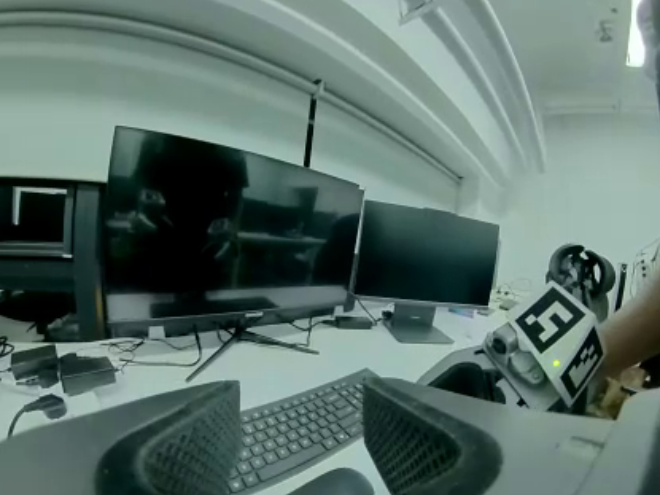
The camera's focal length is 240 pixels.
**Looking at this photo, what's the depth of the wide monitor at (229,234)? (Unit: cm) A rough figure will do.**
About 48 cm from the camera.

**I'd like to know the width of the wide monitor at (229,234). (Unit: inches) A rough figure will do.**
15 in

